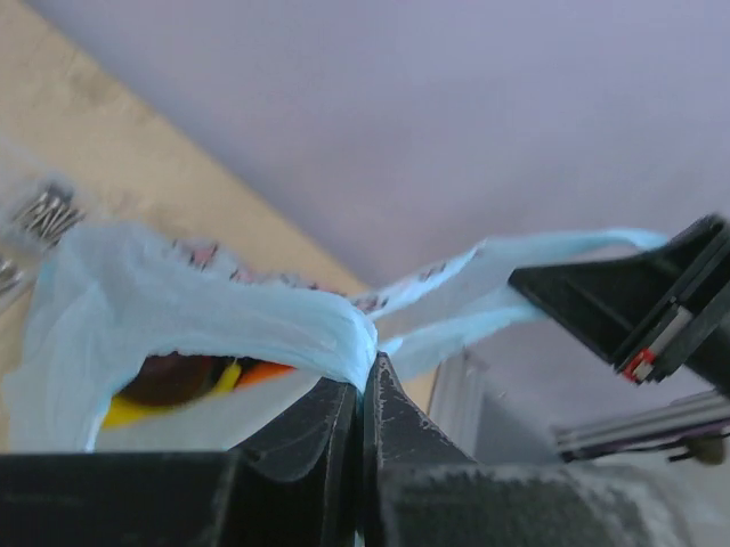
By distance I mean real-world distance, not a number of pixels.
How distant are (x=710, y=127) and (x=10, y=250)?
63.7cm

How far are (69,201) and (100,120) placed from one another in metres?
0.115

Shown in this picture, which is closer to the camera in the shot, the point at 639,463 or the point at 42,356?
the point at 42,356

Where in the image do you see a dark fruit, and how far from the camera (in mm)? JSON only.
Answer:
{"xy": [169, 380], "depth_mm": 425}

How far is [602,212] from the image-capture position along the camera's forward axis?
544 millimetres

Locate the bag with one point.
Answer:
[186,309]

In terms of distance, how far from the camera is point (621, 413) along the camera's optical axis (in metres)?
0.707

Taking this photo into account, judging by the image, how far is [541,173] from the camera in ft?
1.756

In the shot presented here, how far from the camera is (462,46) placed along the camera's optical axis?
18.52 inches

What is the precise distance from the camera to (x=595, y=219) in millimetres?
552

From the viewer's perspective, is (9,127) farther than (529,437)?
No

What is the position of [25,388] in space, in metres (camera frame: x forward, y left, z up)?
(0.376, 0.253, -0.086)

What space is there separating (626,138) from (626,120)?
0.020 metres

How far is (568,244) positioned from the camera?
0.303 m

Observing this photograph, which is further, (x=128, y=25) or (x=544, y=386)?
(x=544, y=386)

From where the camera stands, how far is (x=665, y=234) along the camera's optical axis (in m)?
0.538

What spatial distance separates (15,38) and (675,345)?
0.635m

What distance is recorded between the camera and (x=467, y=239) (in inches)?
24.53

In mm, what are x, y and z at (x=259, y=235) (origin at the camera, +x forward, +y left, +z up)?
(609, 128, 47)
